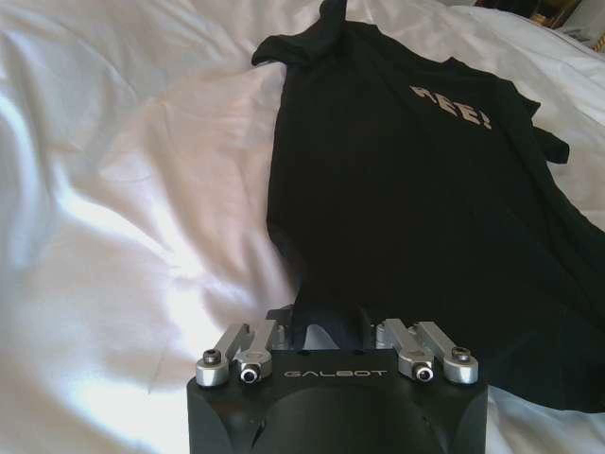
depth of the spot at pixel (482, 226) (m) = 0.36
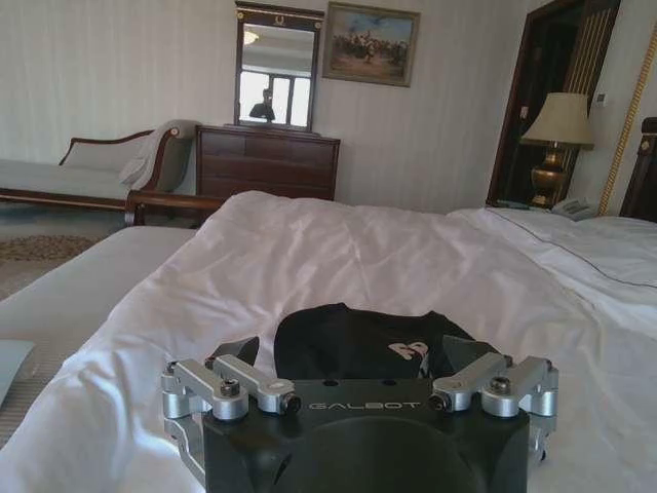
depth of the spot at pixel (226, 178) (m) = 3.32
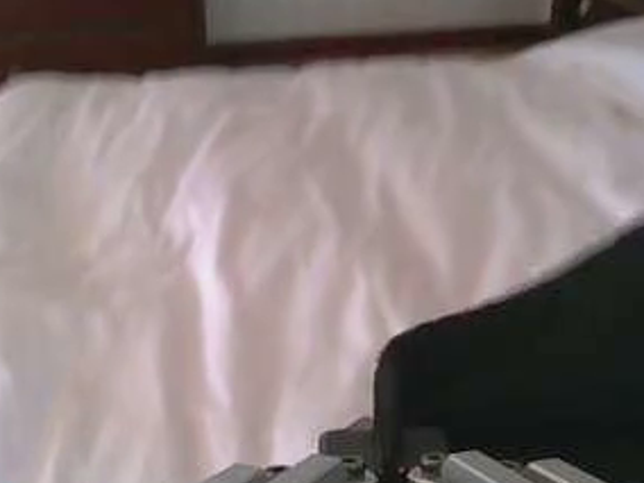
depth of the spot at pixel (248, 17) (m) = 3.54
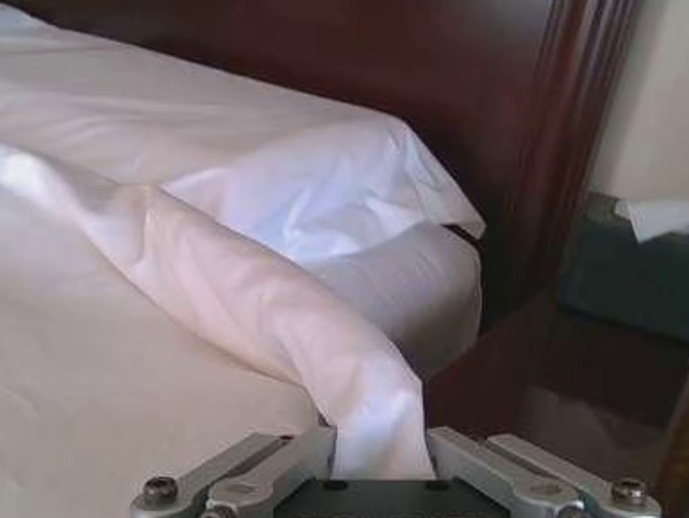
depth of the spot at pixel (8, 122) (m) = 0.67
